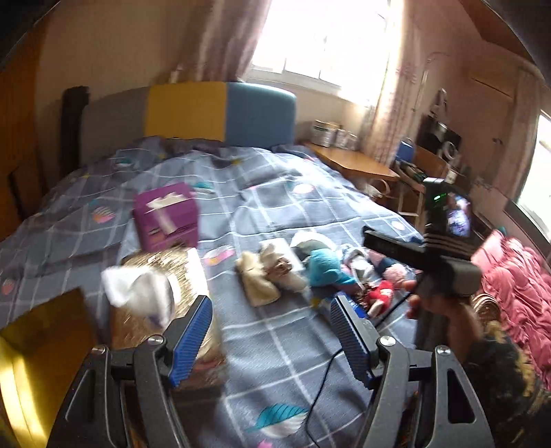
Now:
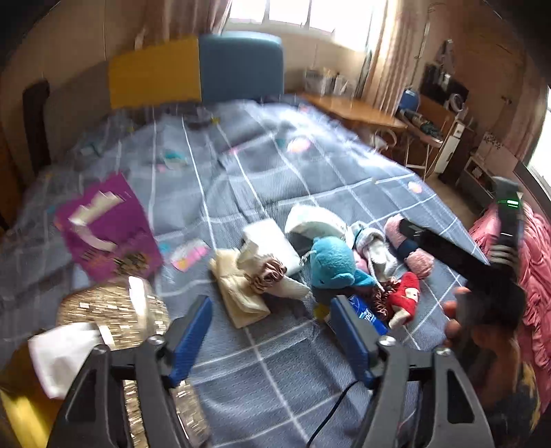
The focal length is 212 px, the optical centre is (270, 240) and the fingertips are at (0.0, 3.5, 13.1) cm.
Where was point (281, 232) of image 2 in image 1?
[288, 246]
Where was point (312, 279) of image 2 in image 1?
[310, 278]
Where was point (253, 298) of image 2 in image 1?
[268, 283]
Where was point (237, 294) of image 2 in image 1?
[258, 279]
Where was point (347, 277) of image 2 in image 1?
[334, 272]
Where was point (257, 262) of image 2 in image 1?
[273, 257]
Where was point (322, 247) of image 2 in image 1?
[318, 253]
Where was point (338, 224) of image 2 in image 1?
[330, 245]
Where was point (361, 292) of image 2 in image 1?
[346, 289]
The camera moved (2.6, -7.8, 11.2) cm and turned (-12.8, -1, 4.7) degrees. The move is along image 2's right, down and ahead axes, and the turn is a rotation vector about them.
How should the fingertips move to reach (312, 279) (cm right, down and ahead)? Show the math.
In image 1: (310, 278)
Lens distortion: small
Corrected for the turn = (310, 278) rotated by (12.8, 1, -4.7) degrees = (314, 227)
Parallax in y = 227 - 279 = -52 px
Pixels from centre = 227 - 240 = -13 px
Depth = (focal length × move down - pixels from centre × move ahead) / parallax = (212 × (-7.8) - (-13) × 11.2) / (-52) = (-1653.6 - (-145.6)) / (-52) = -1508 / (-52) = 29.0 cm
Right of the camera ≈ 5.8 cm
Down from the camera ≈ 5.5 cm
Offset = (right, down, depth) - fingertips = (5.8, 5.5, 29.0) - (0.0, 3.5, 13.1) = (5.8, 2.0, 15.9) cm
Would closing now pinch that exact spot? no
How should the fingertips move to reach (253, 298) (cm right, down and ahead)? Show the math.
In image 1: (268, 283)
Lens distortion: small
Corrected for the turn = (268, 283) rotated by (12.8, 1, -4.7) degrees = (273, 235)
Parallax in y = 235 - 298 = -63 px
Pixels from centre = 235 - 240 = -5 px
Depth = (focal length × move down - pixels from centre × move ahead) / parallax = (212 × (-7.8) - (-5) × 11.2) / (-63) = (-1653.6 - (-56)) / (-63) = -1597.6 / (-63) = 25.4 cm
Right of the camera ≈ -2.1 cm
Down from the camera ≈ 7.2 cm
Offset = (right, down, depth) - fingertips = (-2.1, 7.2, 25.4) - (0.0, 3.5, 13.1) = (-2.1, 3.7, 12.3) cm
Would closing now pinch that exact spot? no
